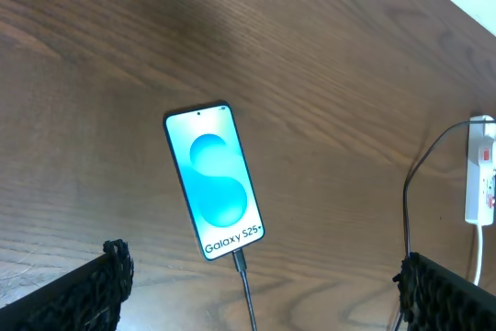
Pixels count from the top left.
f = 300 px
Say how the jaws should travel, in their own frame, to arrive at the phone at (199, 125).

Left by 6.9cm, down by 2.7cm, forward by 22.7cm.

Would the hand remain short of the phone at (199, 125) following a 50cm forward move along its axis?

No.

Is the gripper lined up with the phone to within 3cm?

No.

